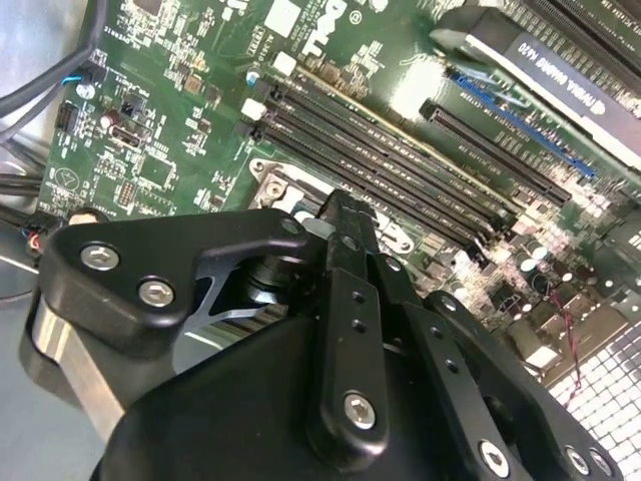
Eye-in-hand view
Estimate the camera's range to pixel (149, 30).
17.4 centimeters.

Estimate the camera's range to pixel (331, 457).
5.9 centimeters.

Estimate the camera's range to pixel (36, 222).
20.8 centimeters.

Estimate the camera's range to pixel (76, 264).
6.6 centimeters.

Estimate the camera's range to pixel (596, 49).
17.5 centimeters.

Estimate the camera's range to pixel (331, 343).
7.4 centimeters.

